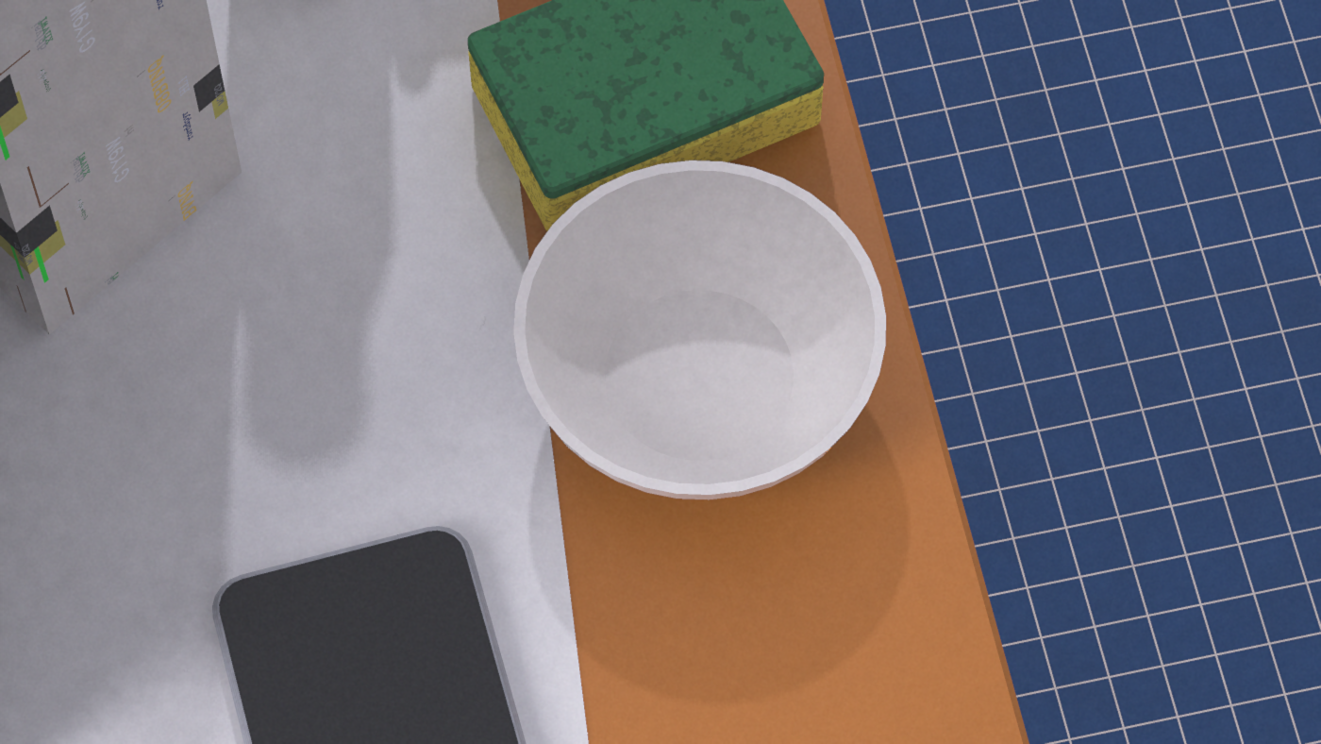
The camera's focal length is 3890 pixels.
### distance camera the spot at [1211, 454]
187.9 cm

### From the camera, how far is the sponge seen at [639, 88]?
107.5 cm

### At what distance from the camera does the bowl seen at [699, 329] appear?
107.0 cm

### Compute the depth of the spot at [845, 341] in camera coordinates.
105.3 cm

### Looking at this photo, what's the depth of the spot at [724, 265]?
107.4 cm

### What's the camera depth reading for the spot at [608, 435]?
105.1 cm

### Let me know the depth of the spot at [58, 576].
104.3 cm

